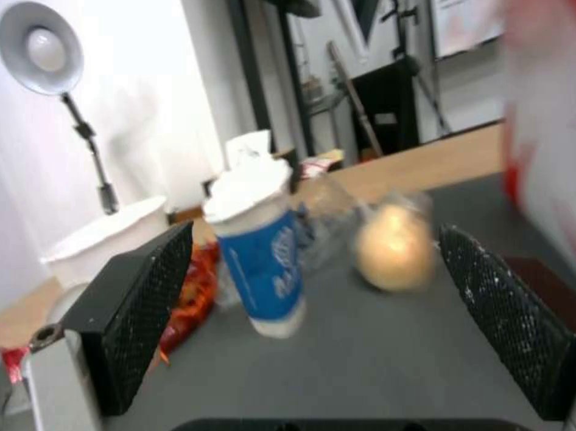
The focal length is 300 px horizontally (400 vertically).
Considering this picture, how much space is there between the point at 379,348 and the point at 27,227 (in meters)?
1.413

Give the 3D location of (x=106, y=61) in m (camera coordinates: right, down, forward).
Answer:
(-0.532, -0.340, 0.862)

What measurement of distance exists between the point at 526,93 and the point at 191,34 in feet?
2.523

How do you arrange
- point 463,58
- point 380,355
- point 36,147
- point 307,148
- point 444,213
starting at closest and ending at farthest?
point 380,355 < point 444,213 < point 36,147 < point 307,148 < point 463,58

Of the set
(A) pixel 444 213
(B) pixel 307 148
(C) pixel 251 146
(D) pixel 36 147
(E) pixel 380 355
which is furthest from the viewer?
(B) pixel 307 148

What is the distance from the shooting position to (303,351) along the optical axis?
293 millimetres

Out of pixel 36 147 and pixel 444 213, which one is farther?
pixel 36 147

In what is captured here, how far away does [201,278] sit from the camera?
42.9cm

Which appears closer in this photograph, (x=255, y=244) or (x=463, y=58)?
(x=255, y=244)

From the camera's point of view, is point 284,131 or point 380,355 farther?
point 284,131

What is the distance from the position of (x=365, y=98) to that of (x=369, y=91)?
0.063m

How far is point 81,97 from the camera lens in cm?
92.1

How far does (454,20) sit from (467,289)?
2437mm

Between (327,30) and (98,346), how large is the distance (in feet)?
9.061

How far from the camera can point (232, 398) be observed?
0.273m

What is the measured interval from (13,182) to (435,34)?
96.54 inches

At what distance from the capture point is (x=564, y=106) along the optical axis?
8.04 inches

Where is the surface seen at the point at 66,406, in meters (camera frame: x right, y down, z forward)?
(-0.047, 0.031, 0.063)

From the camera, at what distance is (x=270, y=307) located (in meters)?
0.305

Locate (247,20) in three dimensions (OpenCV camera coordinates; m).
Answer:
(-0.123, -0.444, 0.893)

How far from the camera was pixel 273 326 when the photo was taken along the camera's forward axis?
31.6cm

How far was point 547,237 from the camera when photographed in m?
0.280

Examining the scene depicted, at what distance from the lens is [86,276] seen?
513mm
